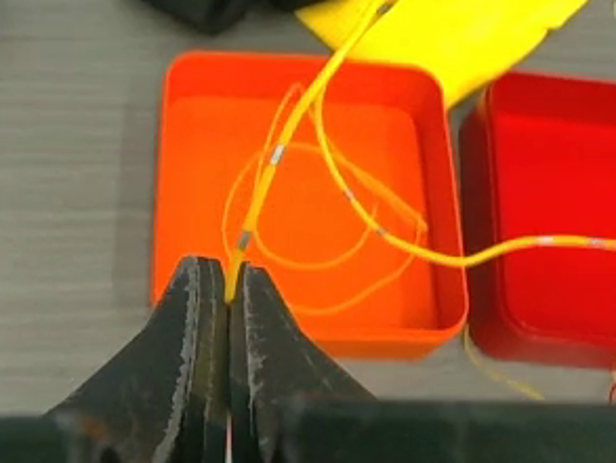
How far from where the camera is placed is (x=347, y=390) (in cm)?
9.0

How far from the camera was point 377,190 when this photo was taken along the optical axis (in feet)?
1.853

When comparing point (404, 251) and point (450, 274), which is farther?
point (404, 251)

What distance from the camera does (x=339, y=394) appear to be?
0.291 feet

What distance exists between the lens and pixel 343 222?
0.553 meters

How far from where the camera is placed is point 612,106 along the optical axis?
23.32 inches

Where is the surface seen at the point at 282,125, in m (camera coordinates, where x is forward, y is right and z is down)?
(0.573, -0.018, -0.074)

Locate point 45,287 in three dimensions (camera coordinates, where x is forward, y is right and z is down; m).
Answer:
(0.505, -0.164, 0.035)

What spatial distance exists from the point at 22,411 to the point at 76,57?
24.7cm

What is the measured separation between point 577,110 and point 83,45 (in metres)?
0.356

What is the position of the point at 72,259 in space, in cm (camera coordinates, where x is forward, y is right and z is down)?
(51.5, -14.9, 1.8)

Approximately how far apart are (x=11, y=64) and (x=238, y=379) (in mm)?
523

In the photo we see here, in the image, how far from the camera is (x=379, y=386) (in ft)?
1.706

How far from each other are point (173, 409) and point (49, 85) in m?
0.519

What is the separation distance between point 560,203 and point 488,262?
10.3cm

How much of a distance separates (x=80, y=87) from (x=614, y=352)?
384 millimetres

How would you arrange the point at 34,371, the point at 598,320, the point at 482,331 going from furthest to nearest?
1. the point at 598,320
2. the point at 482,331
3. the point at 34,371

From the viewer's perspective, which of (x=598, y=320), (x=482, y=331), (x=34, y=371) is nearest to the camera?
(x=34, y=371)

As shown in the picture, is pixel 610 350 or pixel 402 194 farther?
pixel 402 194

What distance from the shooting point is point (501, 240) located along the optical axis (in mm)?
516

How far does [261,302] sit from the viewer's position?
0.120 m

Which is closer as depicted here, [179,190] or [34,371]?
[34,371]

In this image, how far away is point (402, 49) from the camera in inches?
23.44
